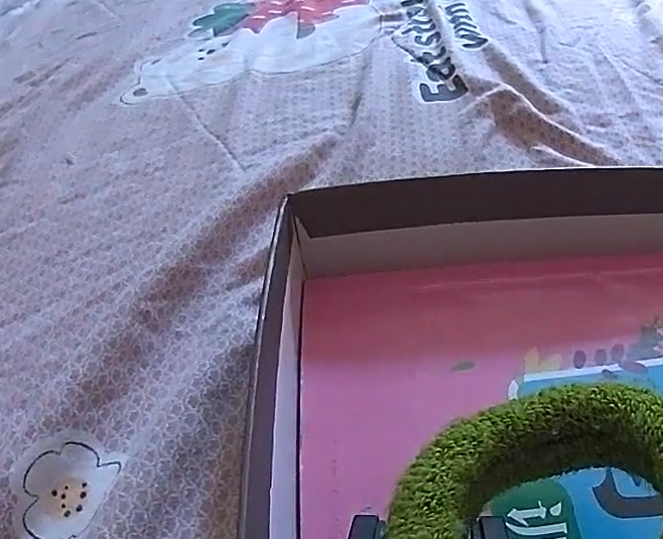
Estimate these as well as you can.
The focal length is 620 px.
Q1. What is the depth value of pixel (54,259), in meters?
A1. 0.227 meters, roughly.

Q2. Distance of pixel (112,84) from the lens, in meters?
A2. 0.346 meters.

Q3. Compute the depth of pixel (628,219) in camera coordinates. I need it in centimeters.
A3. Looks like 19.2 centimeters.

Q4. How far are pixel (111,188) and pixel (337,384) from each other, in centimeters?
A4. Around 14.9 centimeters, point to point.

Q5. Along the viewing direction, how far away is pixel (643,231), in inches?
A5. I'd say 7.6 inches.

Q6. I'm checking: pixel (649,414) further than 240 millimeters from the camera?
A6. No.

